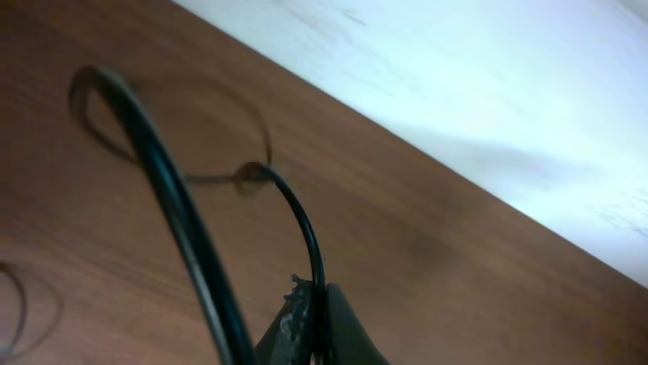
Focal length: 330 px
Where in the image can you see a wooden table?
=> (425, 252)
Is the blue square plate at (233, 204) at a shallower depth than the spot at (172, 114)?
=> Blue square plate not visible.
